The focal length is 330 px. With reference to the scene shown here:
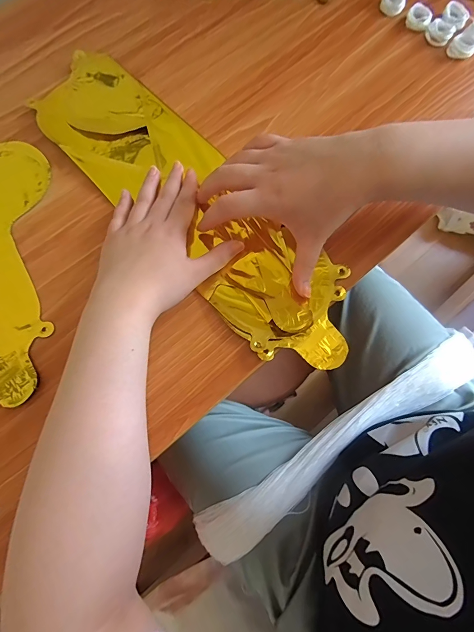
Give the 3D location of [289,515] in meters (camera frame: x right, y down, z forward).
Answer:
(0.067, 0.259, 0.432)

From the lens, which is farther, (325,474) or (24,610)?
(325,474)

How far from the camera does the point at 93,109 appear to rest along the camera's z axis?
36.8 cm

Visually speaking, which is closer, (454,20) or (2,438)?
(2,438)

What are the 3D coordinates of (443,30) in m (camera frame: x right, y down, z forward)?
(0.239, -0.331, 0.387)

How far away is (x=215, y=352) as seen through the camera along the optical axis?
30.8 centimetres

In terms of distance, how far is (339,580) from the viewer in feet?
0.861

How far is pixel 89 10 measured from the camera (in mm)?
418

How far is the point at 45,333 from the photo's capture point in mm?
314

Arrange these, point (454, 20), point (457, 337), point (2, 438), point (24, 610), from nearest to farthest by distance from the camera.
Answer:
point (24, 610), point (2, 438), point (454, 20), point (457, 337)

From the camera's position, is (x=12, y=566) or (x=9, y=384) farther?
(x=9, y=384)

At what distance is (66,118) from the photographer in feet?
1.198

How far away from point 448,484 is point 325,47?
47.3 cm

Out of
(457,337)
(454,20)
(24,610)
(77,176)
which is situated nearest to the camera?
(24,610)

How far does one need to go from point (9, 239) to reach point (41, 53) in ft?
0.799

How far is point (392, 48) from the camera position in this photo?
1.282 feet

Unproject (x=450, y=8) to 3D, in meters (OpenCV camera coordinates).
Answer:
(0.253, -0.363, 0.394)

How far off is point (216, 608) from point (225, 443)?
0.797 feet

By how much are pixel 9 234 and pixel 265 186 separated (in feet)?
0.870

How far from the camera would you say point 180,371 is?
306 mm

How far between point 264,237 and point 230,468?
33.4 cm

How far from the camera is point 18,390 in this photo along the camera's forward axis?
0.297m
